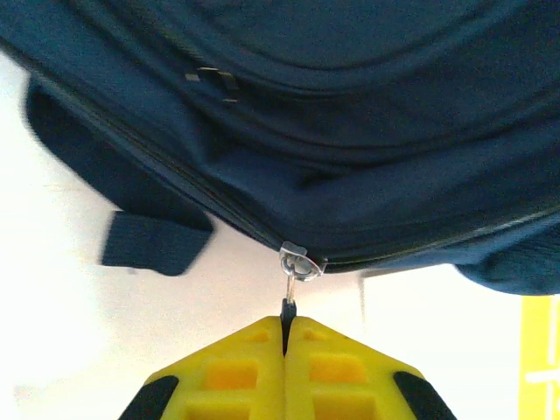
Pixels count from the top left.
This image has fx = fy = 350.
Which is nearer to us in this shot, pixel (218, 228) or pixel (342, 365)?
pixel (342, 365)
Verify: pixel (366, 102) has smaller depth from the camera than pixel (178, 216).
yes
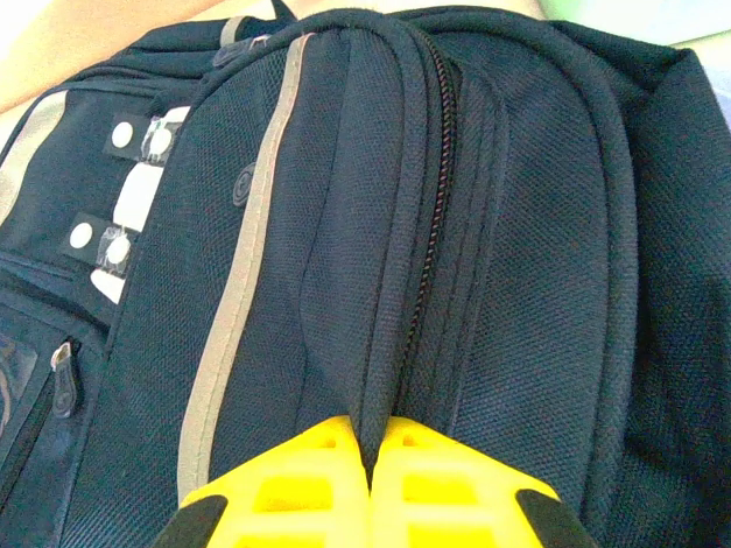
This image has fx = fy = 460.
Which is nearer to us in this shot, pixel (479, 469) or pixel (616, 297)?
pixel (479, 469)
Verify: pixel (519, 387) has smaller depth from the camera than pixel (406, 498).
no
